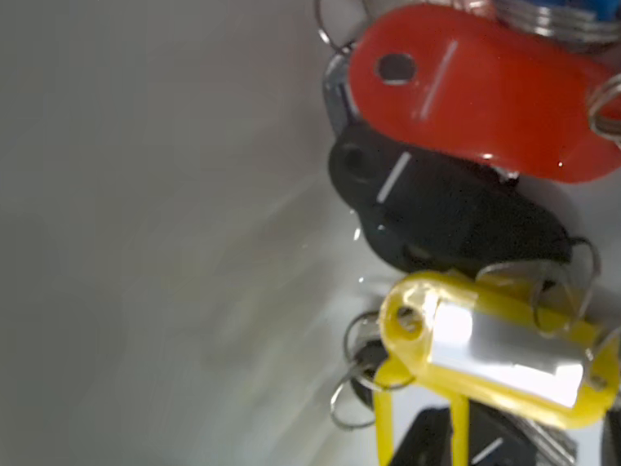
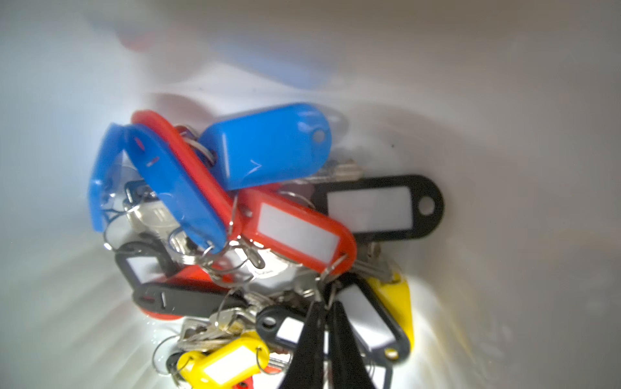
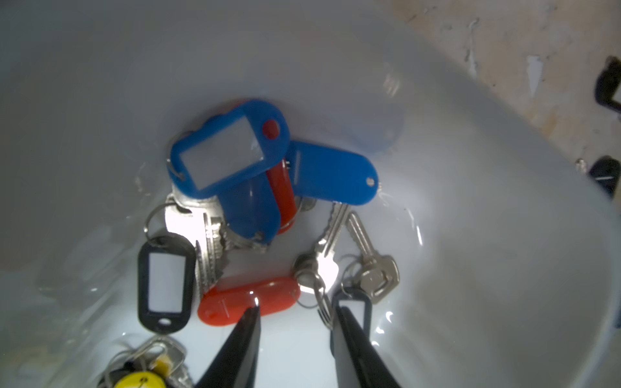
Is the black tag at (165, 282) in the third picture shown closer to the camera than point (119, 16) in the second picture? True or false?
False.

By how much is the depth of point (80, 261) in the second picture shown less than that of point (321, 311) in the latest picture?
3.8 cm.

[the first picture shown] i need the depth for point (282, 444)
12.9 cm.

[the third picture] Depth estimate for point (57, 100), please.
7.6 cm.

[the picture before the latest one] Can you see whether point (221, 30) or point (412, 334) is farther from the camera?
Point (412, 334).

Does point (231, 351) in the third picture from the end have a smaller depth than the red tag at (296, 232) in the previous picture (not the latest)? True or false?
False.

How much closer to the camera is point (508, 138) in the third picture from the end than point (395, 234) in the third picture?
4.4 cm.

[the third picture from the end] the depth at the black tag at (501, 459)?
12.7 cm.

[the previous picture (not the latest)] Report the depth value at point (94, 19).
7.1 cm.

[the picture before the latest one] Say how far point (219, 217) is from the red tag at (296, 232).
2.7 cm.

